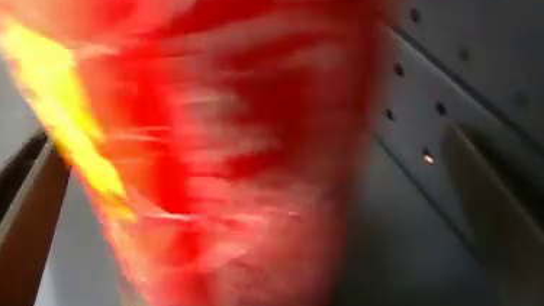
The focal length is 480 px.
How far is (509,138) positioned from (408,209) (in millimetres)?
62

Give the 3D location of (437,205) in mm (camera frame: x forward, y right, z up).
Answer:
(193, 64, -20)

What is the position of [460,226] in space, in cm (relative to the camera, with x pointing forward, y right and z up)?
(18.6, 7.0, -2.8)

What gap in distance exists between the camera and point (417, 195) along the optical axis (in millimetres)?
203

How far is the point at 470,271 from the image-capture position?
178mm

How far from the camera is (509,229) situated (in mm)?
95

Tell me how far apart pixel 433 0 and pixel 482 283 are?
0.10m

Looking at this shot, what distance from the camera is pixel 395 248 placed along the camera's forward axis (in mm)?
186

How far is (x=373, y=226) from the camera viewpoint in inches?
7.61

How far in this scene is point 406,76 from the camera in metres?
0.18

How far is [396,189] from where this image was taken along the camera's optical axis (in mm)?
206

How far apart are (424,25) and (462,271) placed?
8.9 cm

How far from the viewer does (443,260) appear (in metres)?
0.18

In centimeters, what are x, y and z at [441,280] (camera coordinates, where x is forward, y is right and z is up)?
(17.6, 6.0, -4.6)

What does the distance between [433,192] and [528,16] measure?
0.09 m

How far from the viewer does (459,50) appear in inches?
6.01
